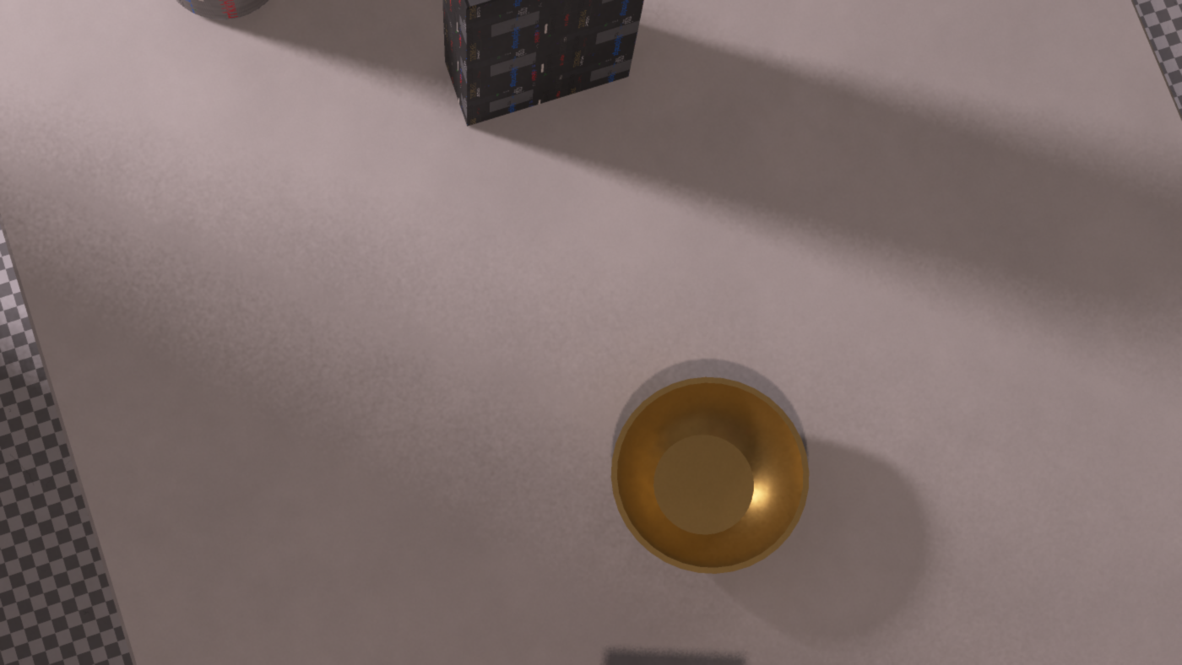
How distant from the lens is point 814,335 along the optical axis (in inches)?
45.46

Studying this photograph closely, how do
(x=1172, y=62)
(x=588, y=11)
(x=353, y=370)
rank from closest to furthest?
(x=588, y=11) → (x=353, y=370) → (x=1172, y=62)

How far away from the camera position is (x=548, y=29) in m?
1.068

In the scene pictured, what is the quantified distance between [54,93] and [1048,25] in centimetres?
53.3

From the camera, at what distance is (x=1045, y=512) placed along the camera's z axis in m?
1.140

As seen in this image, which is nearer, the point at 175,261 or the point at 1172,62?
the point at 175,261

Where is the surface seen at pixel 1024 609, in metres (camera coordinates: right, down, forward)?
(0.221, 0.141, 1.128)

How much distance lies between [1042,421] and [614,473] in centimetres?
23.1

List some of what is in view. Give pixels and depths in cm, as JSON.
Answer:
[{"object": "bowl", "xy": [710, 475], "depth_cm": 113.1}]

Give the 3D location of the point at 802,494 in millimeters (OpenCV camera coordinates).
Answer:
(105, 81, 1099)

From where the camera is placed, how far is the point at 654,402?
1.108m

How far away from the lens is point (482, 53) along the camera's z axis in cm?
106.9

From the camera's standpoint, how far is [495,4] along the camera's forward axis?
3.320ft

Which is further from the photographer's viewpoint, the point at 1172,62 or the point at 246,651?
the point at 1172,62

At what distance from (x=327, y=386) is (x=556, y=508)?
0.133 m

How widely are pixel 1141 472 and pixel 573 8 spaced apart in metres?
0.383

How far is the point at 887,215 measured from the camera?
117.1cm

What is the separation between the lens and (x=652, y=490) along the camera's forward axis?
1127mm
